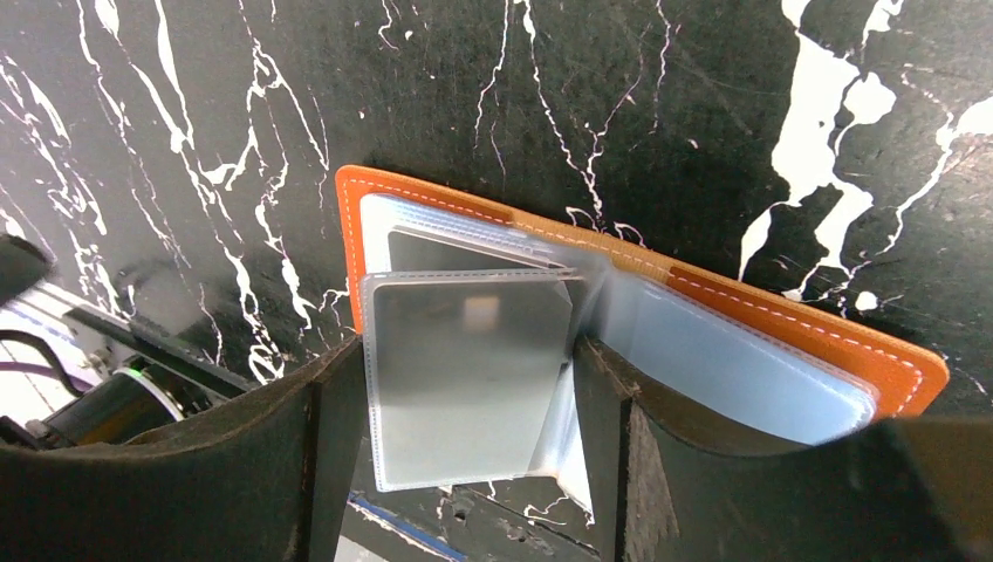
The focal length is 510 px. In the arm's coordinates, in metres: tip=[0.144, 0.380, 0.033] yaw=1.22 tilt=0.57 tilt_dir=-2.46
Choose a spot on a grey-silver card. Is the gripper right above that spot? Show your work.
Grey-silver card: pixel (468, 398)
Where the gripper would land: (470, 346)
Offset right in the picture ≈ 0.005 m
Offset up in the picture ≈ -0.009 m
Picture right, in the arm's axes = (cos(yaw), sin(yaw)) = (cos(1.22), sin(1.22)) = (0.344, 0.939)
Picture up, in the arm's axes = (-sin(yaw), cos(yaw)) = (-0.939, 0.344)
Move = offset right * picture right + offset up * picture up = 0.005 * (0.344, 0.939) + (-0.009) * (-0.939, 0.344) = (0.010, 0.002) m
Target = tip + move = (0.144, 0.380) + (0.010, 0.002) = (0.154, 0.382) m
Length of the move = sqrt(0.010^2 + 0.002^2) = 0.010 m
Lined up (within 0.02 m)? 0.010 < 0.02, so yes
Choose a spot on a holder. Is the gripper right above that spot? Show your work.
Holder: pixel (726, 317)
Where the gripper would land: (470, 346)
Offset right in the picture ≈ 0.064 m
Offset up in the picture ≈ 0.024 m
Picture right, in the arm's axes = (cos(yaw), sin(yaw)) = (cos(1.22), sin(1.22)) = (0.344, 0.939)
Picture up, in the arm's axes = (-sin(yaw), cos(yaw)) = (-0.939, 0.344)
Move = offset right * picture right + offset up * picture up = 0.064 * (0.344, 0.939) + 0.024 * (-0.939, 0.344) = (-0.001, 0.068) m
Target = tip + move = (0.144, 0.380) + (-0.001, 0.068) = (0.143, 0.448) m
Length of the move = sqrt((-0.001)^2 + 0.068^2) = 0.068 m
Lined up (within 0.02 m)? 0.068 >= 0.02, so no
